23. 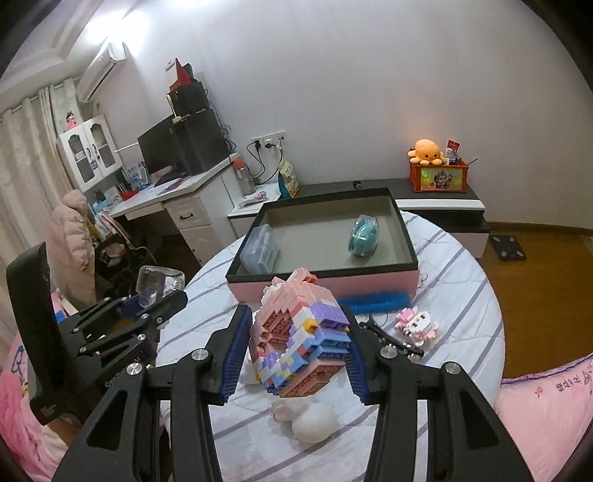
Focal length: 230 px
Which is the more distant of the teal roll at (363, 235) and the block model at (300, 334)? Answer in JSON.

{"estimate": "teal roll"}

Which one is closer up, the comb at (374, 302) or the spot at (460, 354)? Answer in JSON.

{"estimate": "spot at (460, 354)"}

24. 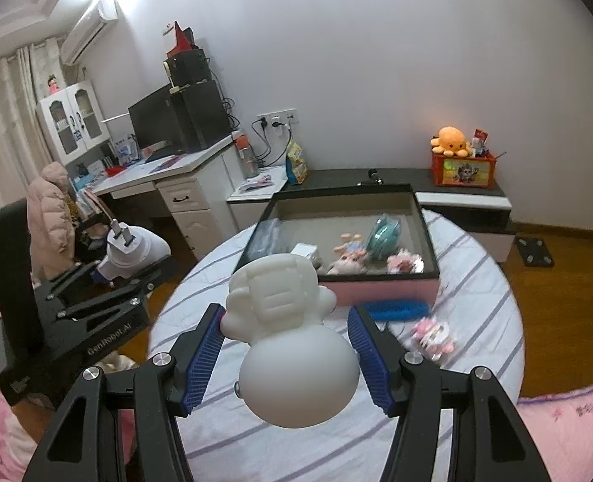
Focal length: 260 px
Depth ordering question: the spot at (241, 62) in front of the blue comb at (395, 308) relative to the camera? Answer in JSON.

{"estimate": false}

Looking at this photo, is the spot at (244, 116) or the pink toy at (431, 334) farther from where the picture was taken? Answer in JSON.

{"estimate": "spot at (244, 116)"}

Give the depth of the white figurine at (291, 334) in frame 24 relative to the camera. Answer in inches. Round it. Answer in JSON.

{"estimate_in": 4}

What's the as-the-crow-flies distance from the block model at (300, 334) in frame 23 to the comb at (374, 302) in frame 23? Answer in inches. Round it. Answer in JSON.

{"estimate_in": 9}

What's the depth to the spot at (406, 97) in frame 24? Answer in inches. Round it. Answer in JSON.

{"estimate_in": 42}

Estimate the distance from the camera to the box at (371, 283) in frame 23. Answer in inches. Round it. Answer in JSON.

{"estimate_in": 11}

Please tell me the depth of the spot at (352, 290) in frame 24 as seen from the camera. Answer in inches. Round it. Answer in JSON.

{"estimate_in": 12}

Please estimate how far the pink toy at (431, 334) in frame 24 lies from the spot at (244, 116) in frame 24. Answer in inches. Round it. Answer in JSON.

{"estimate_in": 59}

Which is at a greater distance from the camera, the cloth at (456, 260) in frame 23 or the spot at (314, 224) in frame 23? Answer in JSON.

{"estimate": "spot at (314, 224) in frame 23"}

